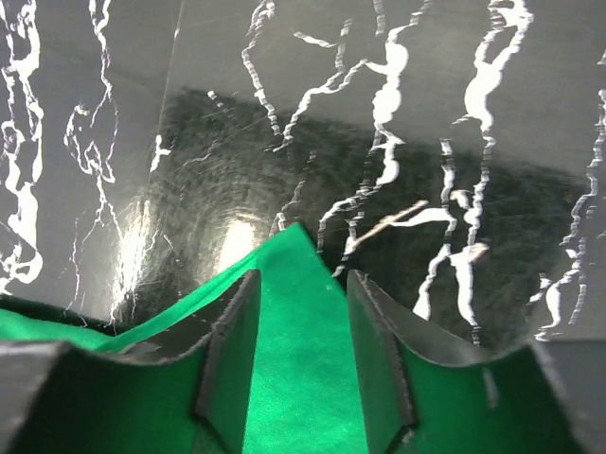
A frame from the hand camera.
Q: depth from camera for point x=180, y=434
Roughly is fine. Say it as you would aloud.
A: Six centimetres
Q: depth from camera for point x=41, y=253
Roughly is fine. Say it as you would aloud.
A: Nineteen centimetres
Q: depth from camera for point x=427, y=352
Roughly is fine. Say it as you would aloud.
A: Seven centimetres
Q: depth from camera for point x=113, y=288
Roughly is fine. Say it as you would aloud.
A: Eighteen centimetres
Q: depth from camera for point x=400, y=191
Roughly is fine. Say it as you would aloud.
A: Fourteen centimetres
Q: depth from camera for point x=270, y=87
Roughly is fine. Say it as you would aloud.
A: Fifteen centimetres
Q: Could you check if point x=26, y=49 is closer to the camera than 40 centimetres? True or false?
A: True
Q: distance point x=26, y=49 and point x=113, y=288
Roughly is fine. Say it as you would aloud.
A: Twelve centimetres
